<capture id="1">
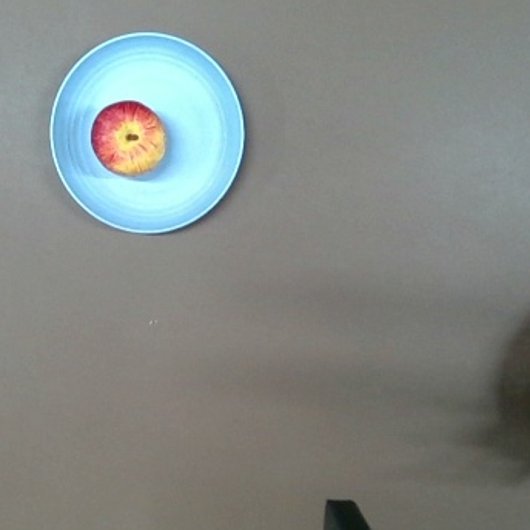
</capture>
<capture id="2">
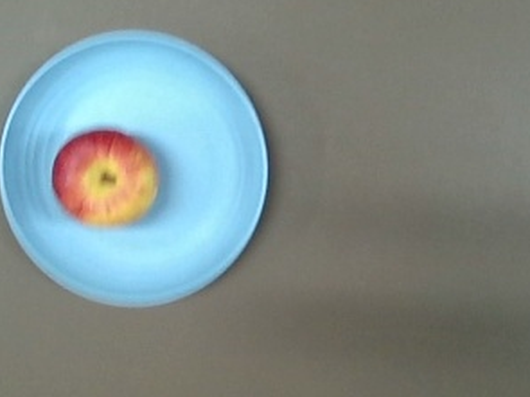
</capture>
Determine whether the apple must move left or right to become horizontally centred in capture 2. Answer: Right
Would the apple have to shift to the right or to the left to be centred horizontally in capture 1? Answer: Right
